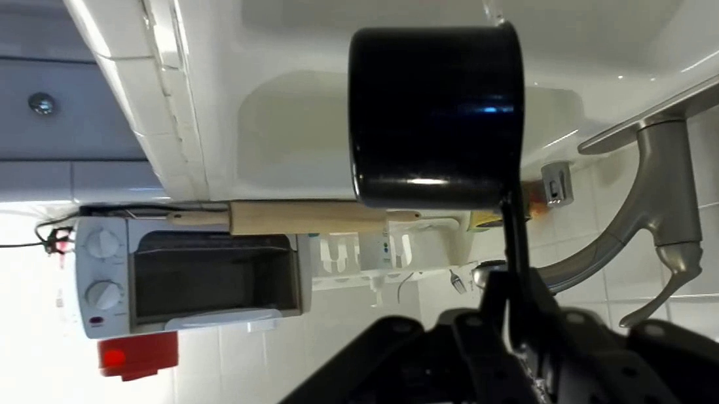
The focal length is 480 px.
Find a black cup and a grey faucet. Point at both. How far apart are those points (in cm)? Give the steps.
Black cup: at (435, 76), depth: about 14.2 cm
Grey faucet: at (659, 210), depth: about 55.3 cm
Gap across the image: about 26.9 cm
Depth gap = 55.3 - 14.2 = 41.1 cm
Distance = sqrt(gap across the image^2 + depth gap^2) = sqrt(26.9^2 + 41.1^2) = 49.1 cm
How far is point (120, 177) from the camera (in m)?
0.685
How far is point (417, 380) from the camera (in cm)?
11.6
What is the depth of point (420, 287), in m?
1.393
